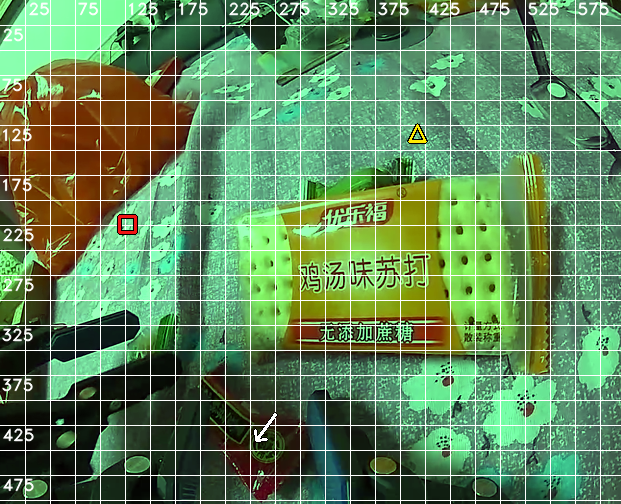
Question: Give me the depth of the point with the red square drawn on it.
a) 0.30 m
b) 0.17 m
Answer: a

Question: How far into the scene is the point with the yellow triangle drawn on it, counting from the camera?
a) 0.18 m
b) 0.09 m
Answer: a

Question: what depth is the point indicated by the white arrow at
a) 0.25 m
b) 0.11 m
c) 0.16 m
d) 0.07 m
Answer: b

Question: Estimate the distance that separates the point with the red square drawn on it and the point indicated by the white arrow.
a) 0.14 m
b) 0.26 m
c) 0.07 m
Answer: b

